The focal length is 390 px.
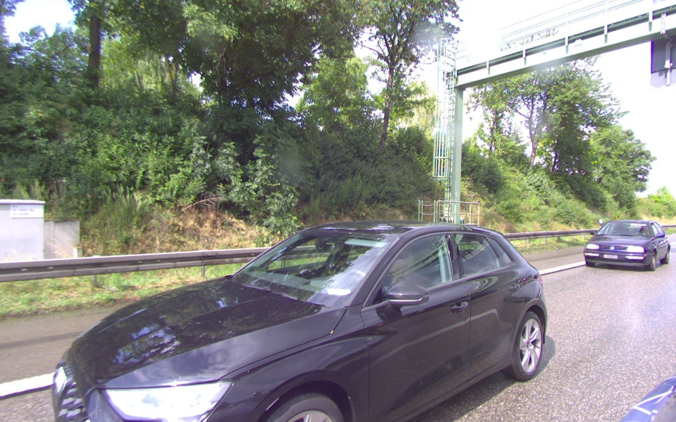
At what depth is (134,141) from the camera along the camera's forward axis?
12021 mm

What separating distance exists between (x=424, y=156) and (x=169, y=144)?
14439 mm

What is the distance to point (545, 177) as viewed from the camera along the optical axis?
117ft

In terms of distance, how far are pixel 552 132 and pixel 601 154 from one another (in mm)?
12853

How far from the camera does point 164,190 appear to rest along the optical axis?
35.8 feet

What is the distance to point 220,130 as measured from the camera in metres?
13.4

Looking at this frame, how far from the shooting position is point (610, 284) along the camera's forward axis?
855cm

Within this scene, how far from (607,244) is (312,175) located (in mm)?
10320

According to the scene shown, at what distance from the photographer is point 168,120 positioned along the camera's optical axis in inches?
490

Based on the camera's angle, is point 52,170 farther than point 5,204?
Yes

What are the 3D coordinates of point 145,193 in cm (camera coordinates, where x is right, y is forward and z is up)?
(-564, 1132, 49)

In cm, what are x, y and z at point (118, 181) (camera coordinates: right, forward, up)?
(-628, 1104, 81)

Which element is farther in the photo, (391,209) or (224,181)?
(391,209)

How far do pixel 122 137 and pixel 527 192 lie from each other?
2722 centimetres

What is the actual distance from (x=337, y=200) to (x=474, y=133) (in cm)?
3346

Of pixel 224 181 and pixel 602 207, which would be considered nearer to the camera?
pixel 224 181

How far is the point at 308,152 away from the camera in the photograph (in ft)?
52.0

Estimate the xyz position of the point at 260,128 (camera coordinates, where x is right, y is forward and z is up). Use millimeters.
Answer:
(-2514, 12587, 2566)

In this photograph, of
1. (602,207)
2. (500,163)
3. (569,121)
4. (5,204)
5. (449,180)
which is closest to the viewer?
(5,204)

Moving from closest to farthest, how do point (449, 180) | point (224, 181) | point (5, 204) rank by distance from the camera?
1. point (5, 204)
2. point (224, 181)
3. point (449, 180)

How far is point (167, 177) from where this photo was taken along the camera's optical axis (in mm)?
11794

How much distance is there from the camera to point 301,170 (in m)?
15.8

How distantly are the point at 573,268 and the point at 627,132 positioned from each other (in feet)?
149
